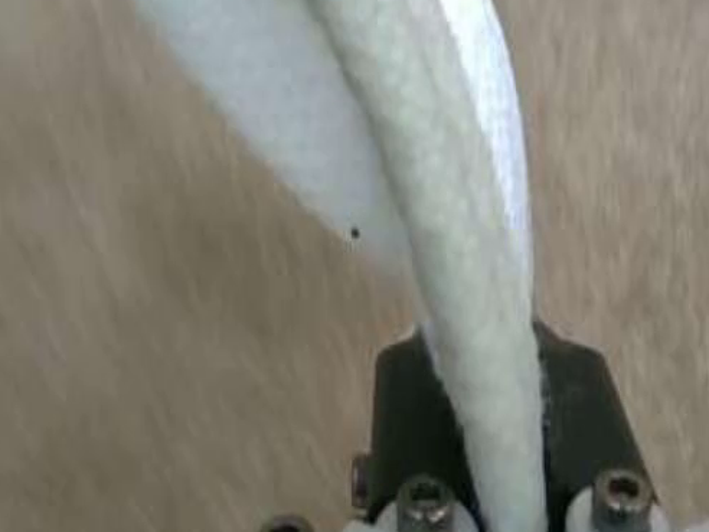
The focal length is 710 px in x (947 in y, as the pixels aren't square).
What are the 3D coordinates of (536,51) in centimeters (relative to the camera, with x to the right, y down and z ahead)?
(8.5, -7.4, 32.4)

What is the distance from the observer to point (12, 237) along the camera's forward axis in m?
0.233

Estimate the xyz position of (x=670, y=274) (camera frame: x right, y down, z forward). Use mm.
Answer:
(140, 3, 298)

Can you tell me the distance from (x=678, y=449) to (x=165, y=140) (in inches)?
8.49

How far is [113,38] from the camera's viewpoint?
269mm

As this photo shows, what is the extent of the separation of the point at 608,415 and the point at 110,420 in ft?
0.536

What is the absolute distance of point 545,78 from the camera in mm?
320

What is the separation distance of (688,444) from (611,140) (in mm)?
110

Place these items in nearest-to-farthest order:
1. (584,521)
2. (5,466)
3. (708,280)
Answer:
(584,521) < (5,466) < (708,280)

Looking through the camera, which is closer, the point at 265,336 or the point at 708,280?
the point at 265,336

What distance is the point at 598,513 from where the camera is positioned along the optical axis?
0.088 m

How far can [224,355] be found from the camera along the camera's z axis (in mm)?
236

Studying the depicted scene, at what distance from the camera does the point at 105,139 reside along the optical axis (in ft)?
0.833

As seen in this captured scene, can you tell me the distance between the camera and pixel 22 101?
0.251 metres

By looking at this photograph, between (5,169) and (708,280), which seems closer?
(5,169)

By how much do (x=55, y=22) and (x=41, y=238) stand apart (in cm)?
6.6

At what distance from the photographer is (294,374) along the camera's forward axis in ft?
0.788

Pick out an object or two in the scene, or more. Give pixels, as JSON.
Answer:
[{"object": "white slipper", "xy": [412, 131]}]
